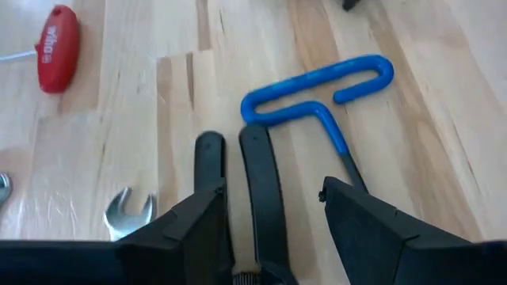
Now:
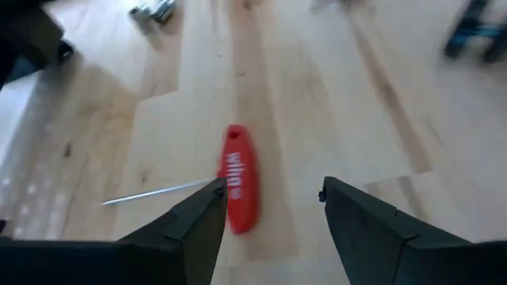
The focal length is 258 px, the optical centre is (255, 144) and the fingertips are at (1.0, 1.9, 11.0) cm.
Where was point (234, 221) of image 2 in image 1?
[45, 80]
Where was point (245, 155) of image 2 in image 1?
[61, 29]
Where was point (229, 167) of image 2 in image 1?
[47, 38]
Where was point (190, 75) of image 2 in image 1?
out of view
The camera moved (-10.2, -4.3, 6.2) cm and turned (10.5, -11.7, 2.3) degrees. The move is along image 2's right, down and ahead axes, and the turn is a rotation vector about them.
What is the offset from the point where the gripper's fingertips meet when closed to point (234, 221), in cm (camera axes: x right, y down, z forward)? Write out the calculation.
Same point in image 1: (45, 80)
Lens distortion: small
With the camera's turn undone = (45, 80) rotated by (-10.5, 11.7, -2.3) degrees = (123, 140)
Shift in x = 123 - 234 = -111 px
Pixels from centre = 123 - 255 = -132 px
Depth = (focal length × move right - pixels from centre × move ahead) / shift = (258 × (-10.2) - (-132) × 6.2) / (-111) = (-2631.6 - (-818.4)) / (-111) = -1813.2 / (-111) = 16.3 cm
Right of the camera = (x - centre x) × depth / focal length = (234 - 255) × 16.3 / 258 = -1.3 cm
Down from the camera = (y - centre y) × depth / focal length = (221 - 144) × 16.3 / 258 = 4.9 cm
Offset = (right, down, depth) - fingertips = (-1.3, 4.9, 16.3) - (1.0, 1.9, 11.0) = (-2.3, 3.0, 5.3) cm
Between the fingers? no
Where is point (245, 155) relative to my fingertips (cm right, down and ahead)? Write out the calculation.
Same point in image 1: (61, 29)
Lens distortion: small
With the camera's turn undone = (61, 29) rotated by (-10.5, 11.7, -2.3) degrees = (138, 97)
Shift in x = 138 - 245 = -107 px
Pixels from centre = 138 - 255 = -117 px
Depth = (focal length × move right - pixels from centre × move ahead) / shift = (258 × (-10.2) - (-117) × 6.2) / (-107) = (-2631.6 - (-725.4)) / (-107) = -1906.2 / (-107) = 17.8 cm
Right of the camera = (x - centre x) × depth / focal length = (245 - 255) × 17.8 / 258 = -0.7 cm
Down from the camera = (y - centre y) × depth / focal length = (155 - 144) × 17.8 / 258 = 0.8 cm
Offset = (right, down, depth) - fingertips = (-0.7, 0.8, 17.8) - (1.0, 1.9, 11.0) = (-1.7, -1.1, 6.8) cm
Between the fingers? no
